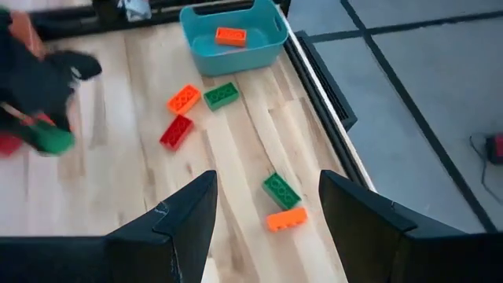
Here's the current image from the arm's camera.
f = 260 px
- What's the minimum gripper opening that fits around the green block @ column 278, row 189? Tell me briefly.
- Something like 1.4 inches.
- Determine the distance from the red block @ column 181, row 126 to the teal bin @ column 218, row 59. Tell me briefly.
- The distance is about 5.8 inches.
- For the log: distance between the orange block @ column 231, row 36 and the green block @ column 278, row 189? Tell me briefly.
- That's roughly 14.0 inches.
